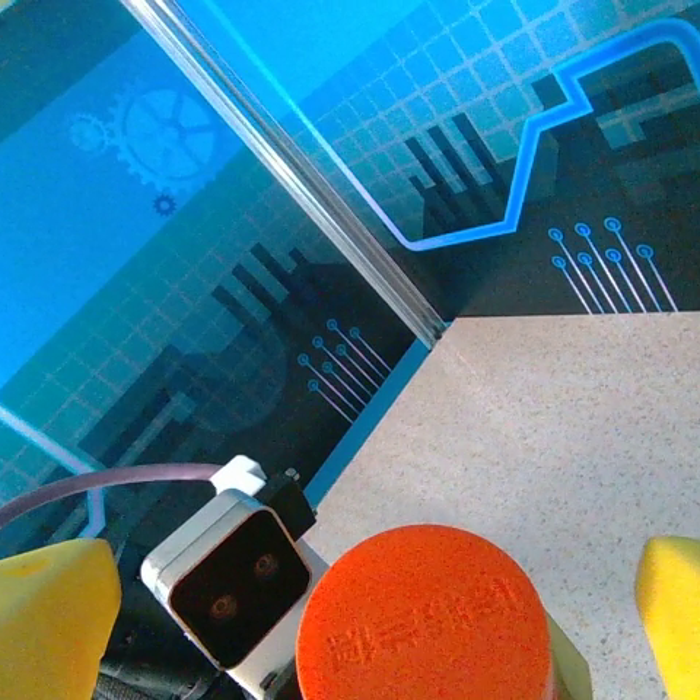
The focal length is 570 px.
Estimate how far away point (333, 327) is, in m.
0.907
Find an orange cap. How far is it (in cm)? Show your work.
Location: (425, 613)
Endpoints: (305, 612), (544, 612)
Apparent span = 544 - 305 = 239 px
Physical span ≈ 4.8 cm
Distance = focal length × physical span / apparent span = 570 × 4.8 / 239 = 11.4 cm
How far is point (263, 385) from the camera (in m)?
0.848
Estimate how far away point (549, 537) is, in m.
0.525
